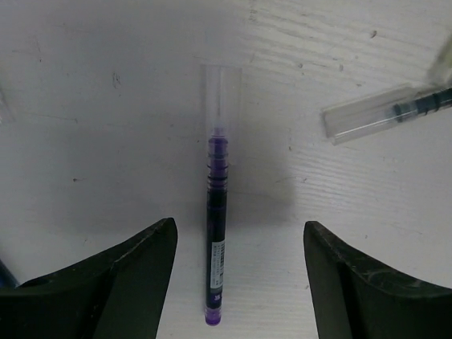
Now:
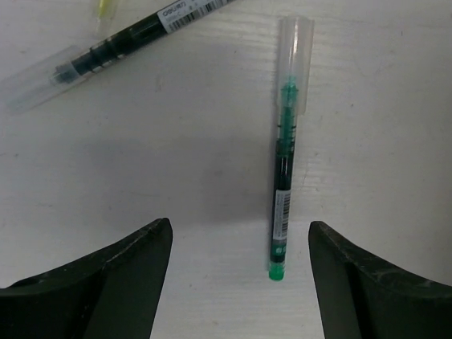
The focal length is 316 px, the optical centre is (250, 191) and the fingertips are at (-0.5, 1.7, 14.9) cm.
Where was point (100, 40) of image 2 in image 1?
[443, 87]
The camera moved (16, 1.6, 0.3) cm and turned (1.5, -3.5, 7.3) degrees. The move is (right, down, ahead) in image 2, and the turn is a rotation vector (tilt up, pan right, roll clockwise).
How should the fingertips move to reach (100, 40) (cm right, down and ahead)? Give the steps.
Same point in image 1: (443, 87)
Lens distortion: small
Without the rotation = (443, 87) rotated by (-1.5, 3.5, -7.3) degrees = (454, 67)
Disparity in x = 454 - 100 = 354 px
Pixels from centre = 454 - 250 = 204 px
Depth = (focal length * move right - pixels from centre * move ahead) / disparity = (316 * 16 - 204 * 0.3) / 354 = (5056 - 61.2) / 354 = 4994.8 / 354 = 14.1 cm
Right of the camera = (x - centre x) * depth / focal length = (100 - 250) * 14.1 / 316 = -6.7 cm
Down from the camera = (y - centre y) * depth / focal length = (40 - 191) * 14.1 / 316 = -6.7 cm
From the fingertips = (right, down, depth) - fingertips = (-6.7, -6.7, 14.1) - (-0.5, 1.7, 14.9) = (-6.2, -8.4, -0.8) cm
If I closed now, would that point be between the fingertips? no
